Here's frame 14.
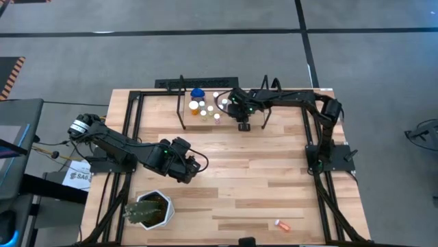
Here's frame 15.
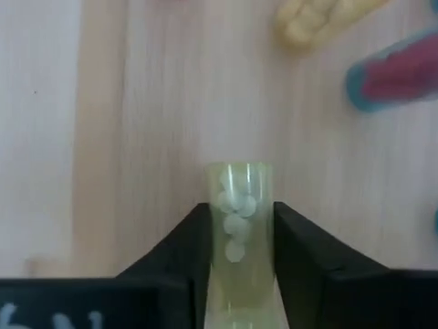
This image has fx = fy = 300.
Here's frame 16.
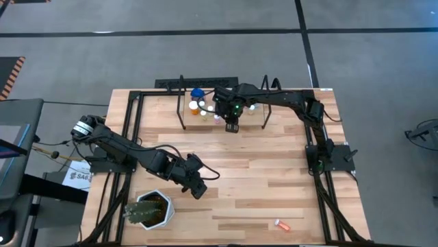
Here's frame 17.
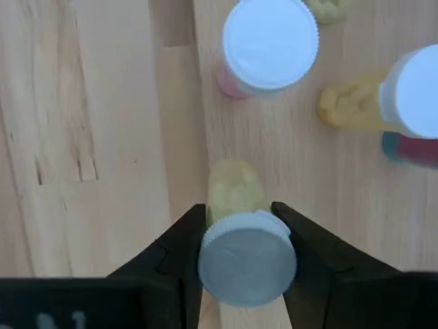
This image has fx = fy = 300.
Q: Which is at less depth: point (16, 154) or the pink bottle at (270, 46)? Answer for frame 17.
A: Going with the pink bottle at (270, 46).
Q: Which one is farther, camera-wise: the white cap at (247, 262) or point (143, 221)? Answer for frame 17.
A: My answer is point (143, 221).
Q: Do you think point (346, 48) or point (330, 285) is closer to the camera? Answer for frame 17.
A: Closer: point (330, 285)
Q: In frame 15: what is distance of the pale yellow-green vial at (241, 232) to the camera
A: That's 3.8 inches.
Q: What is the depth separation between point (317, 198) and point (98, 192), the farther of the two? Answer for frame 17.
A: Around 1.5 inches, I think.
